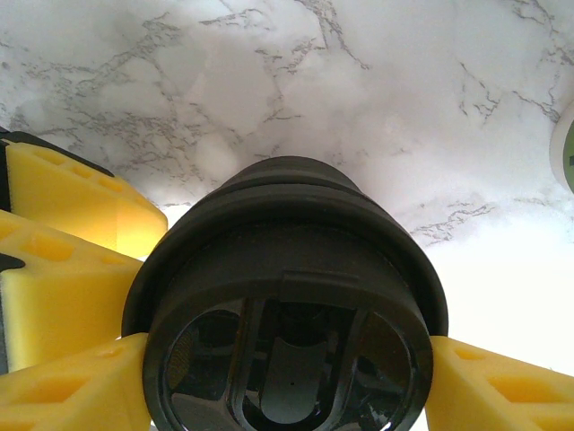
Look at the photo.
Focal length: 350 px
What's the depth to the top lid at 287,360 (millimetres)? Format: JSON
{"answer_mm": 80}
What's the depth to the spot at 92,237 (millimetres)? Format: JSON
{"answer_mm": 141}
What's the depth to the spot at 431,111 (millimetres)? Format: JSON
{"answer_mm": 166}
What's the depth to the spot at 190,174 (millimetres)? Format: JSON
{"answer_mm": 184}
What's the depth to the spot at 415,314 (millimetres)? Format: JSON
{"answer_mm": 76}
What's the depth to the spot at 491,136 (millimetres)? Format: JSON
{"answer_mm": 167}
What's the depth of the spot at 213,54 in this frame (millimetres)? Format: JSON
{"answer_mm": 166}
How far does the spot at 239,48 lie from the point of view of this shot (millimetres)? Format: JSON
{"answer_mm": 165}
